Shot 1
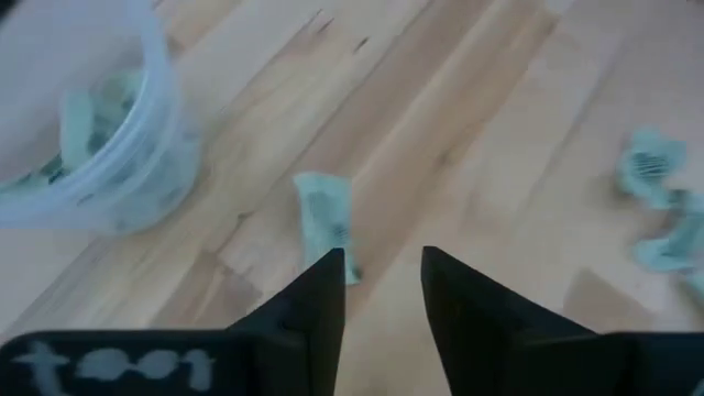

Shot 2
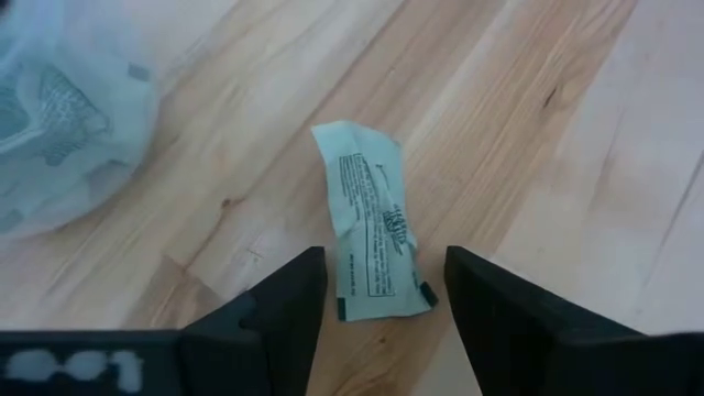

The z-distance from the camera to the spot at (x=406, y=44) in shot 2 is 0.13 metres.
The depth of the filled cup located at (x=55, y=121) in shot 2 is 0.09 metres.
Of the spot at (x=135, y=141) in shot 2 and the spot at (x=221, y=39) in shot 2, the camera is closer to the spot at (x=135, y=141) in shot 2.
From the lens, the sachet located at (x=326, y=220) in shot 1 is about 0.19 metres away.
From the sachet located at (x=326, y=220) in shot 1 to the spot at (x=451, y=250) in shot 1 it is 0.07 metres.
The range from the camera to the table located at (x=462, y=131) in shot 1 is 0.22 metres.
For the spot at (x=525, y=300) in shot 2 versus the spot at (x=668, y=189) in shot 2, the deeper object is the spot at (x=668, y=189) in shot 2.
